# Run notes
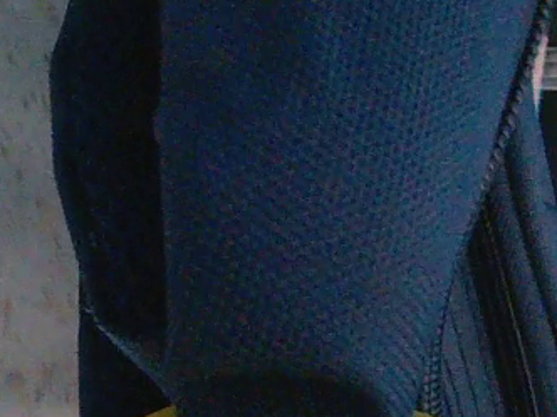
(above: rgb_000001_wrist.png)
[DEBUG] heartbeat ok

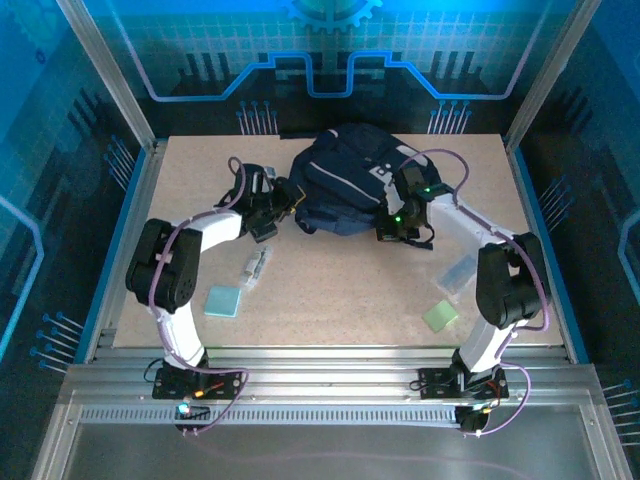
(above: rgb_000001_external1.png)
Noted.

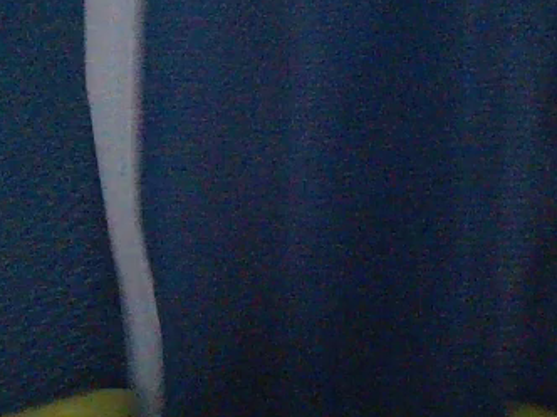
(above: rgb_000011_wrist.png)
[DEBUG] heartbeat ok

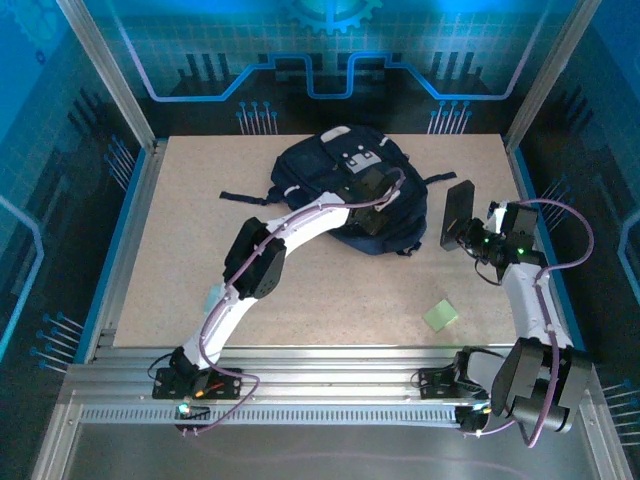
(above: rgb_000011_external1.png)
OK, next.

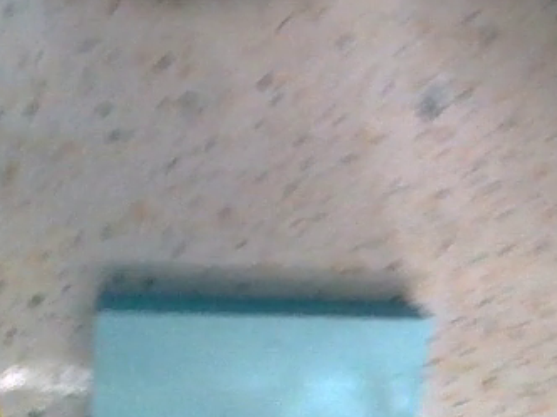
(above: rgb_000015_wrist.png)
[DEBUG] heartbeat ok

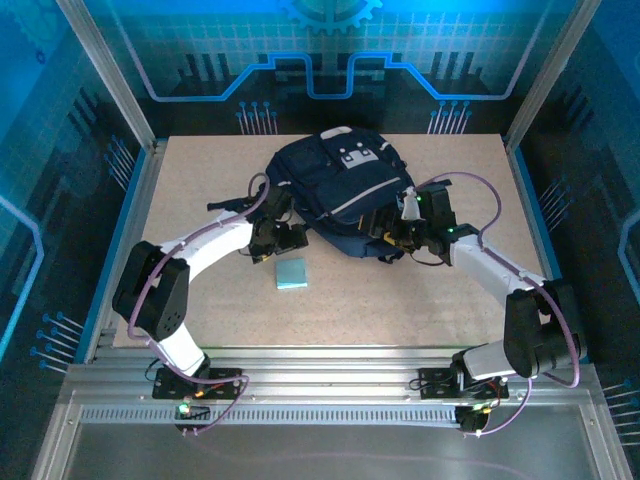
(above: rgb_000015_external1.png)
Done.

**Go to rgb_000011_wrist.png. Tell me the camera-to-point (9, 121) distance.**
That's 8.9 cm.

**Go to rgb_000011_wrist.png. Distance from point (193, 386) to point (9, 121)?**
About 4.3 cm.

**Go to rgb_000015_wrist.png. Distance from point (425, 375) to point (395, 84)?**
Around 7.6 cm, point to point.

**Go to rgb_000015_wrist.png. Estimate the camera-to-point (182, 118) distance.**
It's roughly 13.9 cm from the lens.

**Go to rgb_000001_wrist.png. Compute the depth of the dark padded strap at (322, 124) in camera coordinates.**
The dark padded strap at (322, 124) sits about 6.4 cm away.

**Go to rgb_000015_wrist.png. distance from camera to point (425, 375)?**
Roughly 17.1 cm from the viewpoint.

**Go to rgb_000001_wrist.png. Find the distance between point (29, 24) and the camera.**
It's about 16.8 cm away.

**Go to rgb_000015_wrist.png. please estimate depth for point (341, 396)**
Looks like 15.8 cm.

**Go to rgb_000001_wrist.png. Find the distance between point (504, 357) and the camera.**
The depth is 14.5 cm.

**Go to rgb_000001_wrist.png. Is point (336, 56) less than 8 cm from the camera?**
Yes.

